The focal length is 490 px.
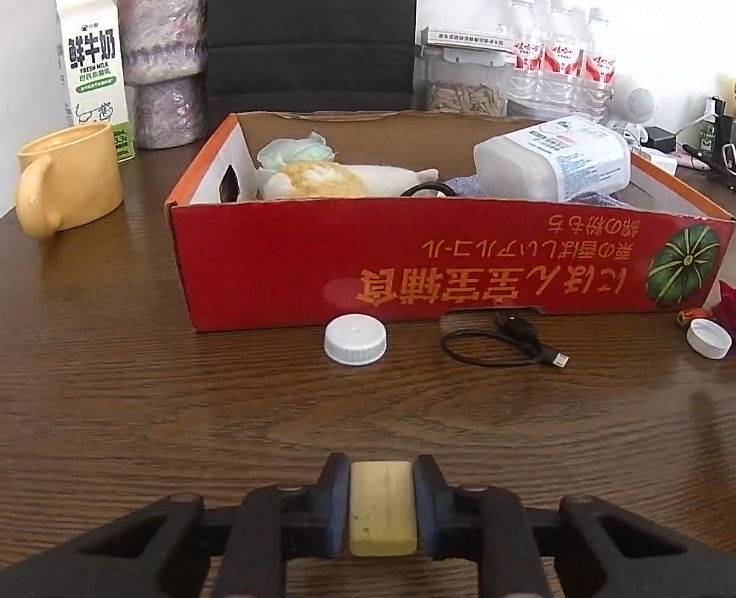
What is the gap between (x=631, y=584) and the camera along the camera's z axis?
0.054 m

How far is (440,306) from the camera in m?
0.251

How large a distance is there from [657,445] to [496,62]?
49.9 centimetres

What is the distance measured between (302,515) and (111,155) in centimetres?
40.6

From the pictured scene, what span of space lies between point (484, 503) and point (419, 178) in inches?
10.34

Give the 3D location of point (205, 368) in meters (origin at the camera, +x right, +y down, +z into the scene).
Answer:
(-0.078, 0.032, 0.222)

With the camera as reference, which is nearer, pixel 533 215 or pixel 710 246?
pixel 533 215

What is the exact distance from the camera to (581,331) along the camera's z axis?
0.254 m

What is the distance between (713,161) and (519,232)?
2.368ft

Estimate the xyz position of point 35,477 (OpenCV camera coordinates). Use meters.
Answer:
(-0.142, 0.071, 0.160)

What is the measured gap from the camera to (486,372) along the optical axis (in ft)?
0.736

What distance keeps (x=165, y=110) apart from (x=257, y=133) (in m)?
0.250

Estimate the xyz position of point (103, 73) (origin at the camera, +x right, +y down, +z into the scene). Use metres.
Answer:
(-0.317, -0.279, 0.477)

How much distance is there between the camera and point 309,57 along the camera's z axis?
0.540 m

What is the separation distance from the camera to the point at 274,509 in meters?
0.086

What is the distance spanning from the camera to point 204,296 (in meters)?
0.231

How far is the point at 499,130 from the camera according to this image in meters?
0.426

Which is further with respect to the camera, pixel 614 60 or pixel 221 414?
pixel 614 60

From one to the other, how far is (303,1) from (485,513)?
58.8 centimetres

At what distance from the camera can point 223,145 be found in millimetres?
322

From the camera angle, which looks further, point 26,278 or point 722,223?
point 26,278

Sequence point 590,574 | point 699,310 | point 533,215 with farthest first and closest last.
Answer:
1. point 699,310
2. point 533,215
3. point 590,574

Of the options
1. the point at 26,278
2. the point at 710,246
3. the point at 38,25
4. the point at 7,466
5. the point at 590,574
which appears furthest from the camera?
the point at 38,25
